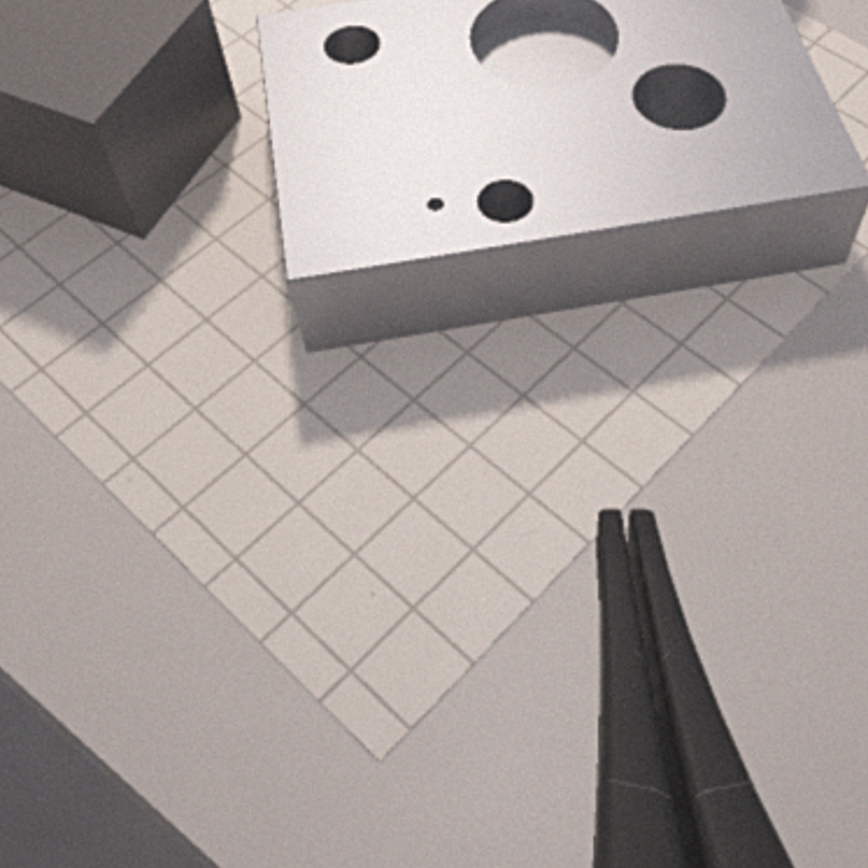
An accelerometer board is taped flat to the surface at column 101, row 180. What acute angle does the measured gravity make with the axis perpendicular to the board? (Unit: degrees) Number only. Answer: 90
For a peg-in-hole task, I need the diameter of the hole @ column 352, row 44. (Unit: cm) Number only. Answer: 1.7
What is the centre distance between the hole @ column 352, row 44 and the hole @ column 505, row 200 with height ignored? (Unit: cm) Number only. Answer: 7.4
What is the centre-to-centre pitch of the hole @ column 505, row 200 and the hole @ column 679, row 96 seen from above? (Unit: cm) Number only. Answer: 6.0
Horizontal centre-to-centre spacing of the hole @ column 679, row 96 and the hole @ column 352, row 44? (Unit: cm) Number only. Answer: 9.4
